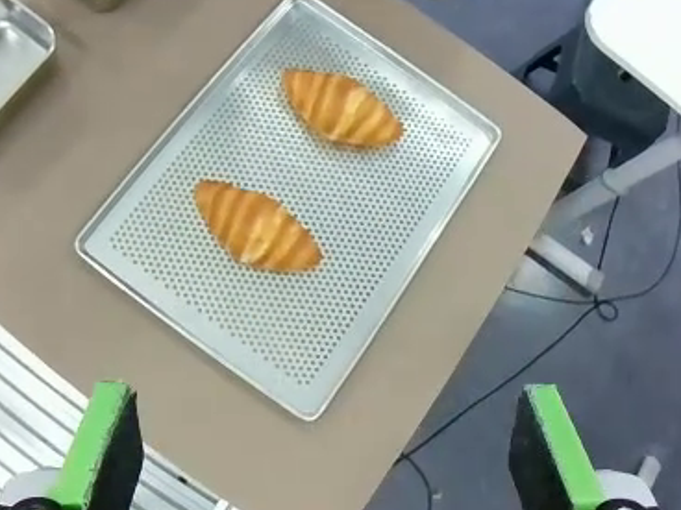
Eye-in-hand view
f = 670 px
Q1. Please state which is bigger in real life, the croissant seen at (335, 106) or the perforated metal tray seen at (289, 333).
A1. perforated metal tray

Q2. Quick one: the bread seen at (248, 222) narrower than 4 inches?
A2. yes

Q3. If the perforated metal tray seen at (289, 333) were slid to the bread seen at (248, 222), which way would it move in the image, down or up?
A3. up

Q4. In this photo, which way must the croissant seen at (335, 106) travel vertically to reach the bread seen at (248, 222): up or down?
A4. down

